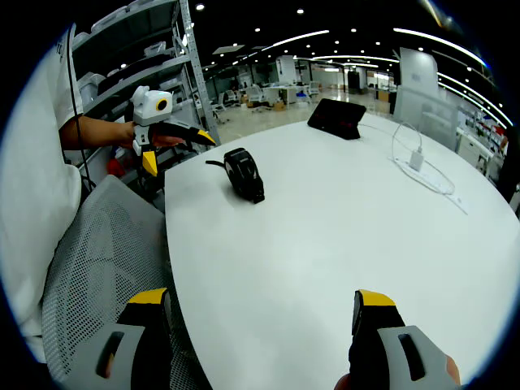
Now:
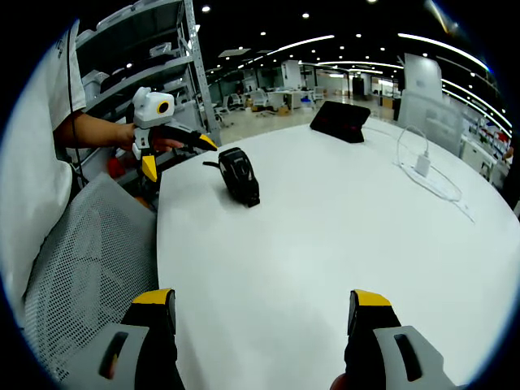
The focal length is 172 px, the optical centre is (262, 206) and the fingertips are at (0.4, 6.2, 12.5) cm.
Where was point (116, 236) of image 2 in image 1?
[127, 236]
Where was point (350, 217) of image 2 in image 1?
[349, 211]
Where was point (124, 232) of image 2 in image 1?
[134, 232]
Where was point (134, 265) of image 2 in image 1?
[146, 263]
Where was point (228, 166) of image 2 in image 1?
[235, 166]
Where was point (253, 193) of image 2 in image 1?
[258, 190]
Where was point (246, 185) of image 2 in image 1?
[251, 183]
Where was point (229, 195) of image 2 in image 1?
[234, 192]
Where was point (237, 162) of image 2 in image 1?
[243, 162]
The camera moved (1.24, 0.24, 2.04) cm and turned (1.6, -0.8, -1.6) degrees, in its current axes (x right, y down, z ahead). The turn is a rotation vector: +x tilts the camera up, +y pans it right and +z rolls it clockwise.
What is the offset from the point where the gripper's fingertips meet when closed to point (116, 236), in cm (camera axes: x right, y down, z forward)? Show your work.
Match in image 1: (127, 236)
Lens distortion: too large to triangulate
Estimated depth ≈ 20.3 cm
Right of the camera ≈ -23.8 cm
Down from the camera ≈ 4.7 cm
From the fingertips = (right, down, depth) − fingertips = (-23.8, 4.7, 20.3) − (0.4, 6.2, 12.5) = (-24.2, -1.5, 7.8) cm
Between the fingers? no
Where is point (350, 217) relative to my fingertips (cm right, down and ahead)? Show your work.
Match in image 1: (349, 211)
Lens distortion: small
Without the rotation = (349, 211) rotated by (-1.6, 0.8, 1.6) degrees = (352, 218)
Parallax in x = 352 − 350 = 2 px, too small to triangulate
Estimated depth ≈ 23.0 cm
Right of the camera ≈ 13.0 cm
Down from the camera ≈ 1.5 cm
From the fingertips = (right, down, depth) − fingertips = (13.0, 1.5, 23.0) − (0.4, 6.2, 12.5) = (12.6, -4.7, 10.5) cm
Between the fingers? no
